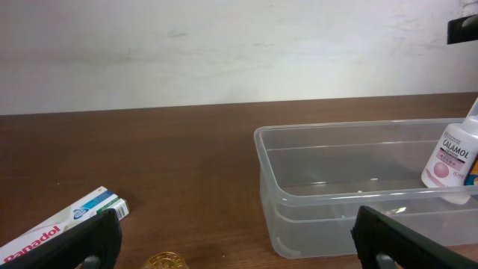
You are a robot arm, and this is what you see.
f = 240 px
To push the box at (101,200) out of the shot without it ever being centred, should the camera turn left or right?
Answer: right
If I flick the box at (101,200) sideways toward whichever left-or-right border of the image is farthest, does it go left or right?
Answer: right
